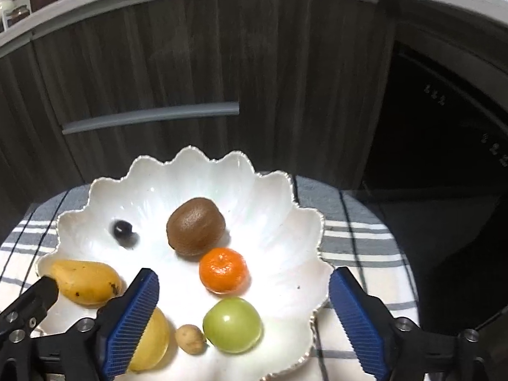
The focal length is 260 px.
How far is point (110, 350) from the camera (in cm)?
6.5
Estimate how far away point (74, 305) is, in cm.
21.2
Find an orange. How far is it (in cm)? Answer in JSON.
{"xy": [224, 272], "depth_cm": 23.2}
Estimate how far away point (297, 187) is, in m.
0.368
